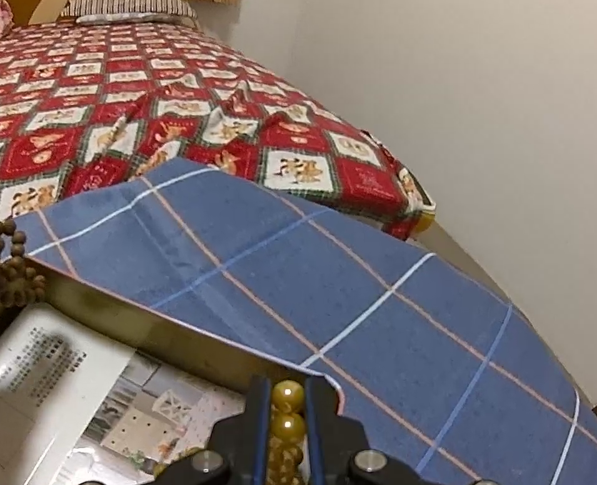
### The point at x=108, y=418 vs the point at x=185, y=176, which is nearer the lens?
The point at x=108, y=418, by the look of it.

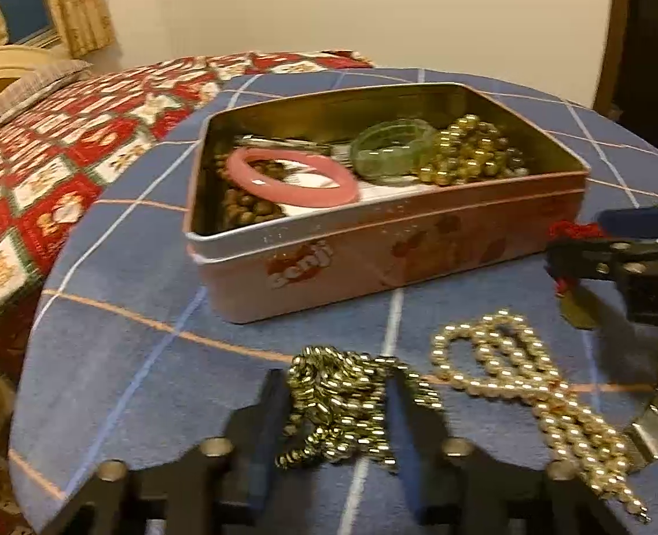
### The point at x=518, y=162 vs the point at x=311, y=404, which is nearer the lens?
The point at x=311, y=404, by the look of it.

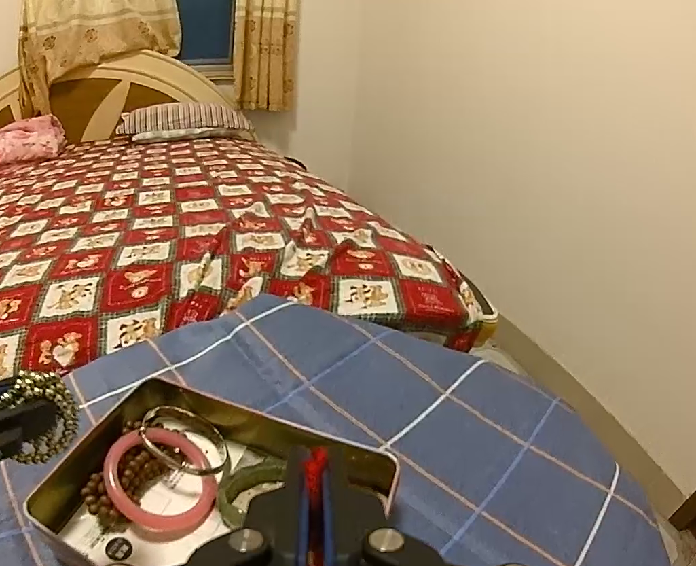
### The point at x=263, y=271 vs the point at x=134, y=84, which is nearer the lens?
The point at x=263, y=271, by the look of it.

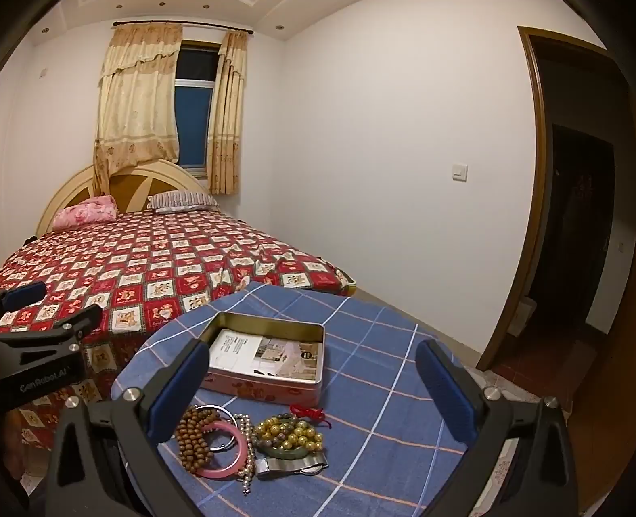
### The point at x=375, y=137 vs the point at x=164, y=321, which is nearer the lens?
The point at x=164, y=321, by the look of it.

